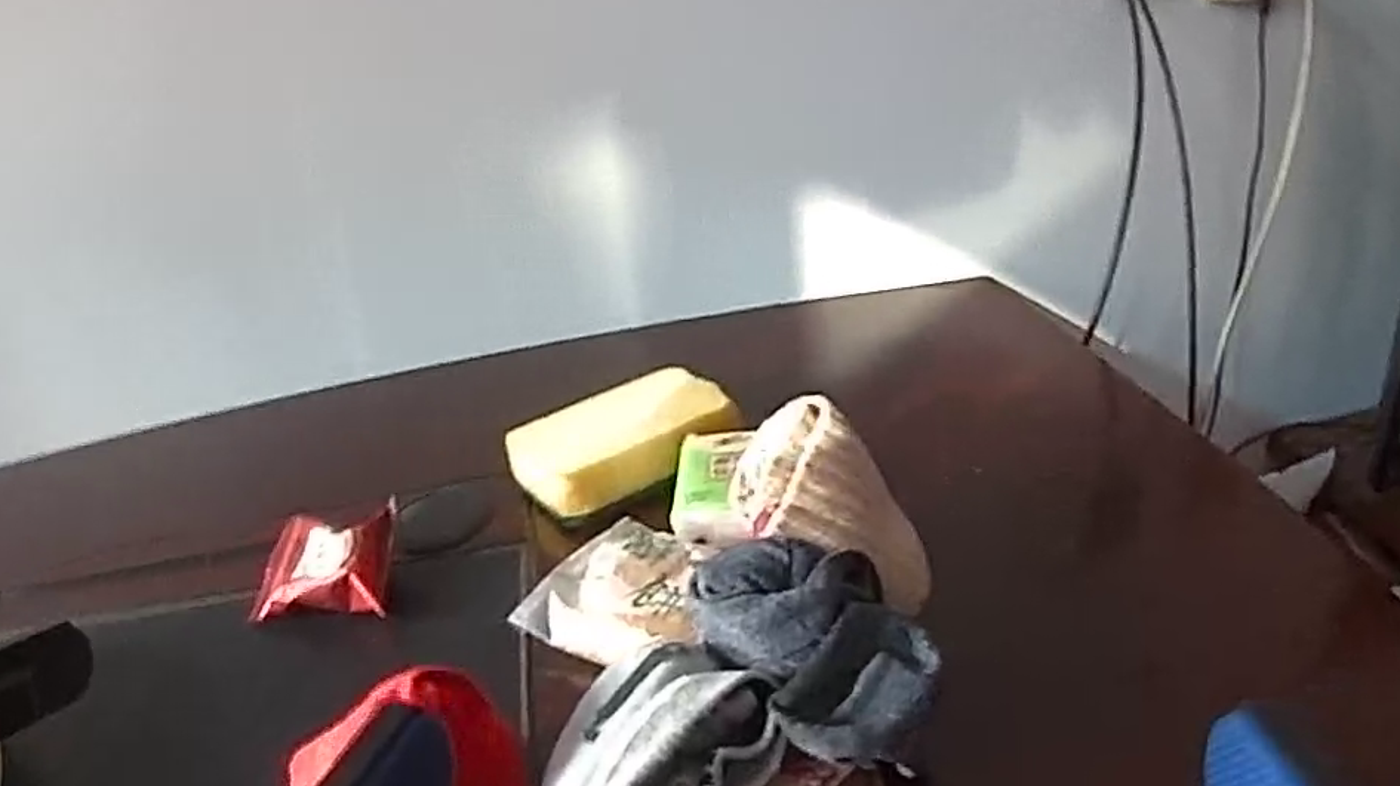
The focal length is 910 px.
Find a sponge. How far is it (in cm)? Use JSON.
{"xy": [600, 450], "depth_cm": 42.3}
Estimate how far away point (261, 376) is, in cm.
57.6
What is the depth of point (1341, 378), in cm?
87.9
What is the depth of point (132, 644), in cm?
34.0
